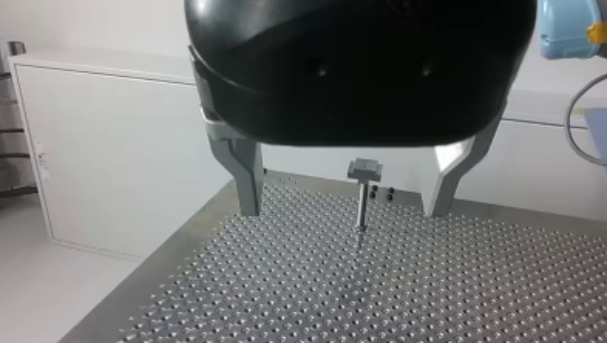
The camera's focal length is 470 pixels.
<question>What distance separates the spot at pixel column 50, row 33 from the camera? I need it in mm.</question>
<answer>1737 mm</answer>
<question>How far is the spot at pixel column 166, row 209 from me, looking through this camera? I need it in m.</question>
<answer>1.599 m</answer>
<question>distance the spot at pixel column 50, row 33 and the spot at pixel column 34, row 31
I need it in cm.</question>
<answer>6.5 cm</answer>
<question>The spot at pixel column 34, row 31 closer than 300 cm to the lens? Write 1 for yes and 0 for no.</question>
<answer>1</answer>
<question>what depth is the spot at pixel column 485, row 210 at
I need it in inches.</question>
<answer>30.6 in</answer>
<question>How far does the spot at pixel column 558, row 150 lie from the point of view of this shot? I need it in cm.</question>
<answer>115.7 cm</answer>
